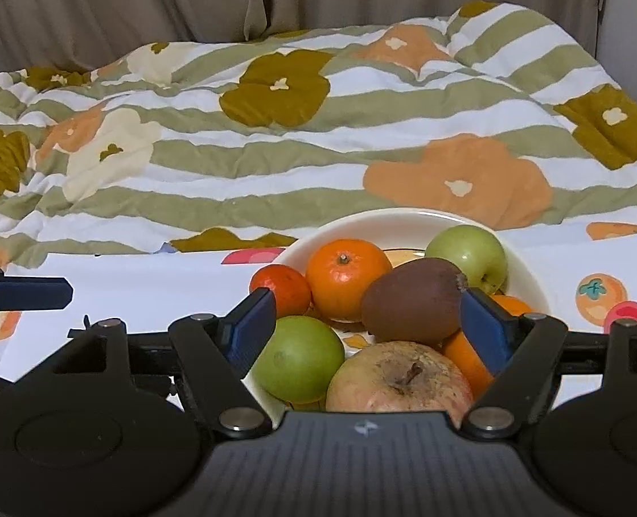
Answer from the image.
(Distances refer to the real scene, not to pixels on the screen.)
Euclidean distance pixel <423, 280> to pixel <102, 182>:
75.9cm
pixel <416, 4> distance from viewpoint:
106.4cm
distance from camera to pixel <459, 391>:
18.7cm
depth reading for pixel <126, 380>:
7.1cm
closer: pixel <423, 280> or pixel <553, 32>:
pixel <423, 280>
depth at pixel <102, 182>:
77.5cm
distance camera to pixel <512, 45>:
80.7cm
